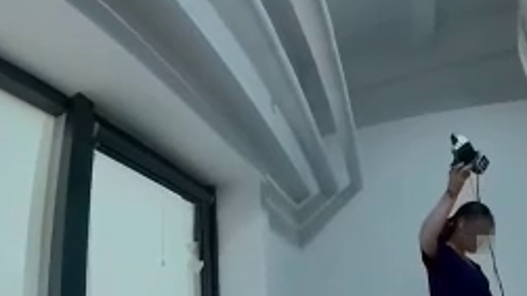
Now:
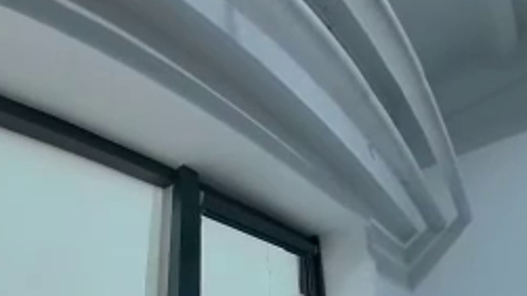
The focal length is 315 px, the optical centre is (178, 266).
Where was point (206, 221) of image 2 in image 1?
[99, 156]
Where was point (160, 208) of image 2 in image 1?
[51, 138]
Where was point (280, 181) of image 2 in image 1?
[180, 124]
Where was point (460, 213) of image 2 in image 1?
[353, 180]
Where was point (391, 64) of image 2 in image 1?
[304, 22]
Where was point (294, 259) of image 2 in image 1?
[190, 206]
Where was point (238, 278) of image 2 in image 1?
[130, 218]
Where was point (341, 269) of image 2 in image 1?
[234, 221]
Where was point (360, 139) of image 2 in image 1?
[264, 95]
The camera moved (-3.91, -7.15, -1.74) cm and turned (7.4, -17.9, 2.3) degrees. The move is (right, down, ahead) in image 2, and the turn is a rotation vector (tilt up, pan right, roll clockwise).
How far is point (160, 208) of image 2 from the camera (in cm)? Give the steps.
Match in image 1: (51, 138)
Lens distortion: too large to triangulate
Depth by eye ≈ 113.0 cm
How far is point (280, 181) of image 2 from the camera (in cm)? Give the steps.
Match in image 1: (180, 124)
Lens distortion: too large to triangulate
Depth by eye ≈ 117.3 cm
